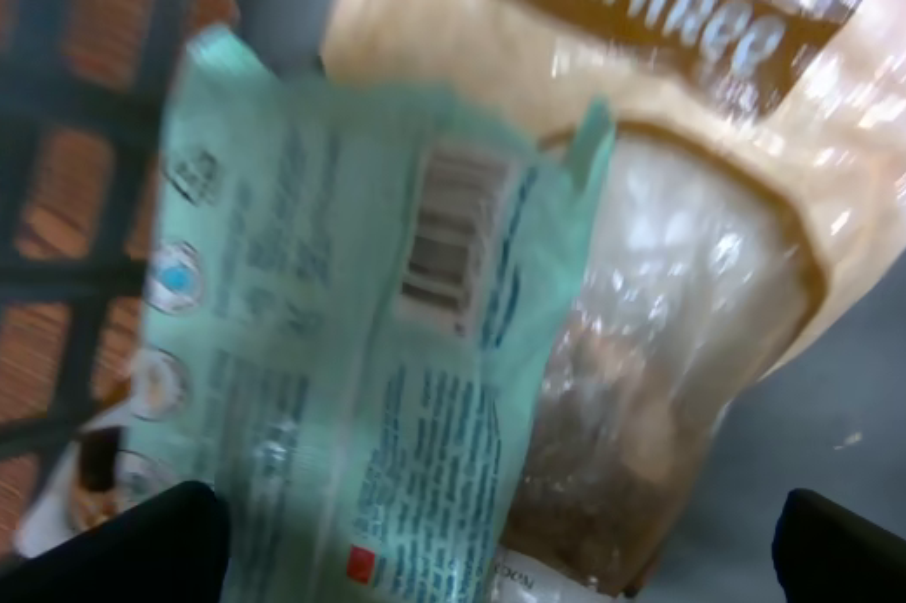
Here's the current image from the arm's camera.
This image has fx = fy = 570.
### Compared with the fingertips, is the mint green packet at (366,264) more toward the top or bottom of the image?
Top

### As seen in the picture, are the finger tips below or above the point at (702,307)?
Below

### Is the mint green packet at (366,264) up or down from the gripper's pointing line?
up

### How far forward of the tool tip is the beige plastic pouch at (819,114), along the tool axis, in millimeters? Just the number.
50

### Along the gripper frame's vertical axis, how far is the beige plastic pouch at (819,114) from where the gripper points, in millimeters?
up: 59

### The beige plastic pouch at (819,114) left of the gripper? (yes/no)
No

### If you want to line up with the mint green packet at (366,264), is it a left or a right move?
left

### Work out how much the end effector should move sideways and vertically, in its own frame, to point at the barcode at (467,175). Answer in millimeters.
left: 3; up: 54

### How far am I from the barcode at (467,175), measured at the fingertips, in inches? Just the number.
2.2

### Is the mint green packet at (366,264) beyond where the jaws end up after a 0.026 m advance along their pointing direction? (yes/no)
No

